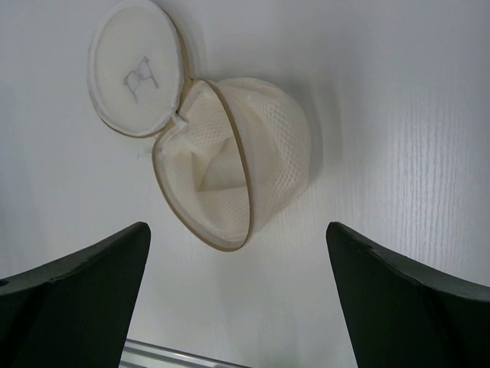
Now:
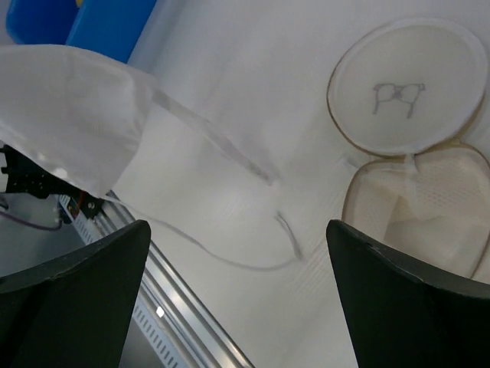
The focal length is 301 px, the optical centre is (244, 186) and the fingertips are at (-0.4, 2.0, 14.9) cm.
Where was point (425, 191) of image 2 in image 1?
[202, 132]
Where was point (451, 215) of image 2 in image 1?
[230, 133]
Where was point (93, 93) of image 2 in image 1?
out of view
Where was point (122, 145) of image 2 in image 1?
out of view
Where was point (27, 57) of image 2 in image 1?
out of view
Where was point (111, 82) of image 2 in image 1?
out of view
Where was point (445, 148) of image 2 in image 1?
[189, 91]
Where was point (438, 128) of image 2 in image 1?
[174, 81]
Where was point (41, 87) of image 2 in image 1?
out of view
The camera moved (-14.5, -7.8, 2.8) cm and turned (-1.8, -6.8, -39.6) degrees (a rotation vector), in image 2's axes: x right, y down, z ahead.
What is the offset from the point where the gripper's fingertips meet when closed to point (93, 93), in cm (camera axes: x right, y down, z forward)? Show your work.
Match in image 1: out of view, so can't triangulate
Depth by eye ≈ 25.0 cm
Right of the camera ≈ -12.8 cm
Down from the camera ≈ -7.8 cm
From the fingertips = (right, down, depth) − fingertips = (-12.8, -7.8, 25.0) − (-0.4, 2.0, 14.9) = (-12.4, -9.8, 10.1) cm
Would the fingertips close on that exact spot? no
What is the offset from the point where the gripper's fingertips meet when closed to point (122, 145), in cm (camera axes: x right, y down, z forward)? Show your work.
Match in image 1: out of view, so can't triangulate
Depth by eye ≈ 26.6 cm
Right of the camera = (x − centre x) × depth / focal length = (122 − 244) × 26.6 / 301 = -10.8 cm
Down from the camera = (y − centre y) × depth / focal length = (145 − 186) × 26.6 / 301 = -3.6 cm
From the fingertips = (right, down, depth) − fingertips = (-10.8, -3.6, 26.6) − (-0.4, 2.0, 14.9) = (-10.4, -5.6, 11.7) cm
Would the fingertips close on that exact spot? no
